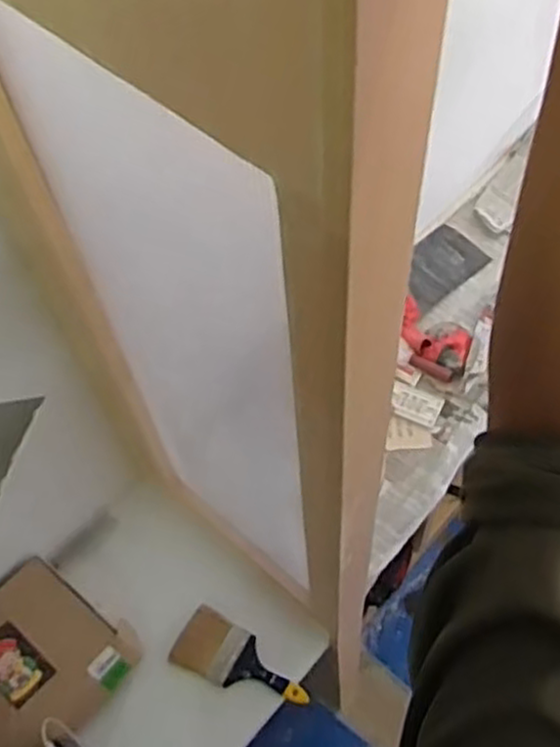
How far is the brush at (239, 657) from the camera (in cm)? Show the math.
Edge pixels: (179, 634), (311, 700)
Actual span across the view ≈ 26.5 cm
Span in the image = √((311 - 179)² + (700 - 634)²) = 148 px
Focal length ≈ 750 px
Depth = focal length · actual span / span in the image = 750 · 26.5 / 148 = 134.3 cm
